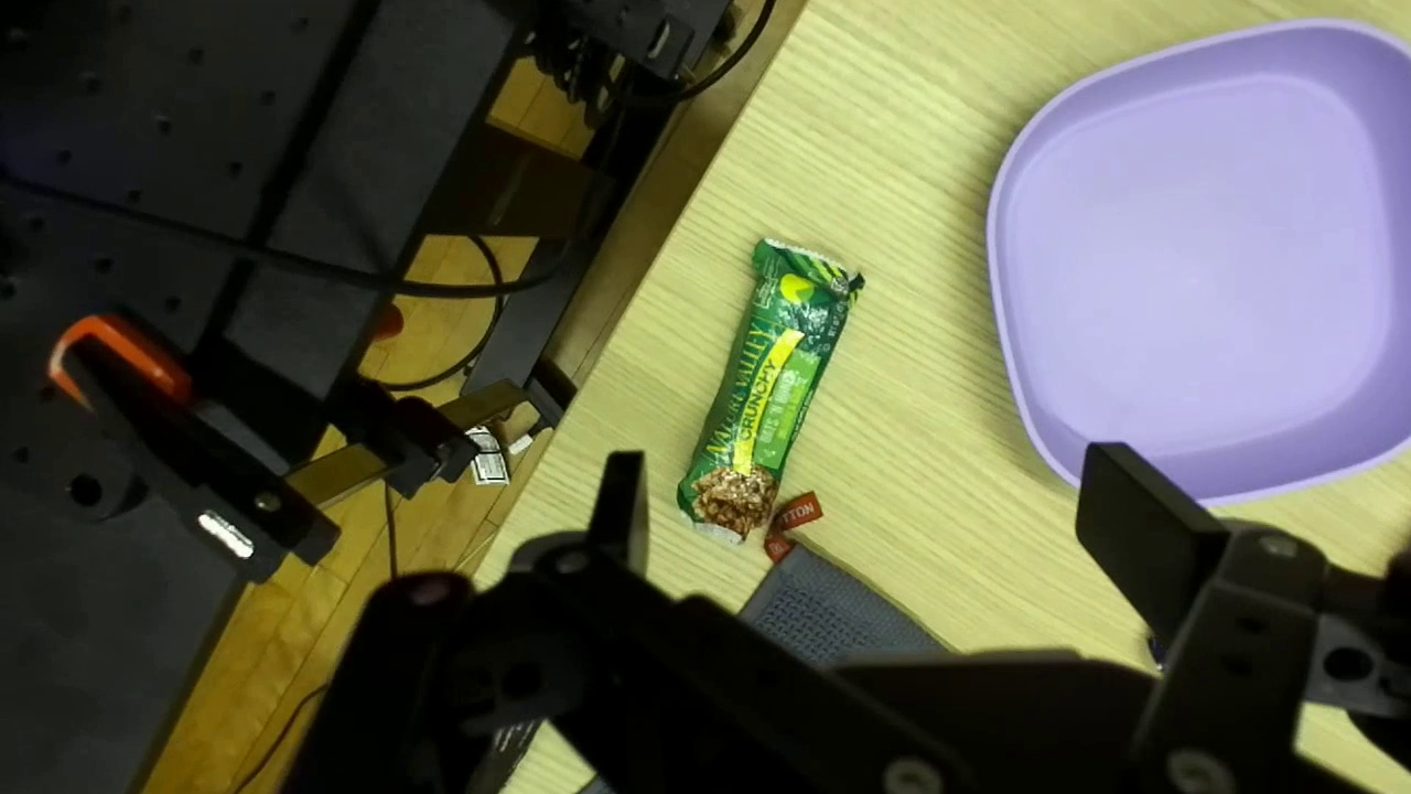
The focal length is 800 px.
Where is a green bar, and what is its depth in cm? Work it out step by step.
Pixel: (769, 390)
Edges: (703, 532), (815, 252)
Size in the image = √((815 − 703)² + (532 − 252)²) = 302 px
Physical size ≈ 13.3 cm
Depth = focal length × physical size / size in the image = 800 × 13.3 / 302 = 35.2 cm
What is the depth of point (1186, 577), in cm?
12.2
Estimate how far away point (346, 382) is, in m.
0.295
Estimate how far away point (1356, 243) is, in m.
0.340
